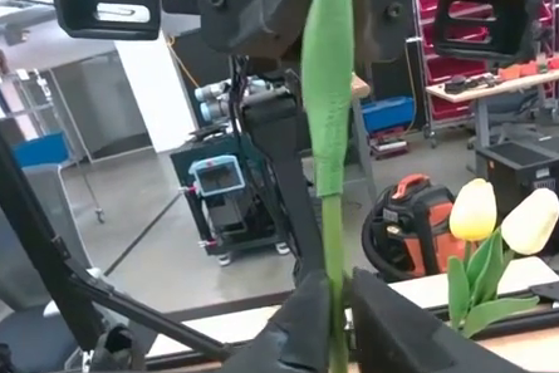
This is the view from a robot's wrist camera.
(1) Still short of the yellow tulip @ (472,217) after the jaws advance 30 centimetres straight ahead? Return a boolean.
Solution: False
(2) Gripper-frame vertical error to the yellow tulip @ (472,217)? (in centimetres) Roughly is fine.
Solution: 5 centimetres down.
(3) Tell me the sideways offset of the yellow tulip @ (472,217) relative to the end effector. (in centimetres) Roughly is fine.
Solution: 12 centimetres right.
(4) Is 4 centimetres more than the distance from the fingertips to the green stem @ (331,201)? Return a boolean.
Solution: True
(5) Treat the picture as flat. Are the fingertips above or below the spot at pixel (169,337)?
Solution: Above.
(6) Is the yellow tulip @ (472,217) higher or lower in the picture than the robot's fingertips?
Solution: Higher.
